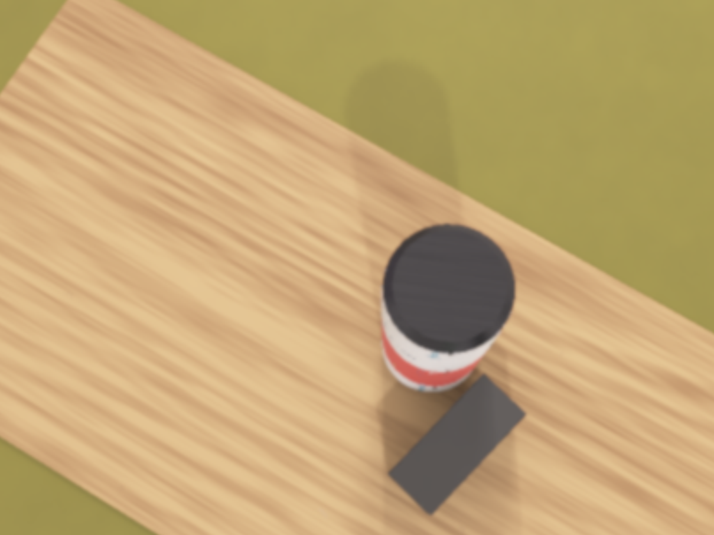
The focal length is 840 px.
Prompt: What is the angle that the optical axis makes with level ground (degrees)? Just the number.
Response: 75

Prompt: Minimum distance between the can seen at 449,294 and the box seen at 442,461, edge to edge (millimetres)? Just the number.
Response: 6

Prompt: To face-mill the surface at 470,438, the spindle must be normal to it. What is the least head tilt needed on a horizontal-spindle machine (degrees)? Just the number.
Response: 90

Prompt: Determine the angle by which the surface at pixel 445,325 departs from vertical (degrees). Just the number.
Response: 90

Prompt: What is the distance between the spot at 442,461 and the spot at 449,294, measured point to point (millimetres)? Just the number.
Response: 110

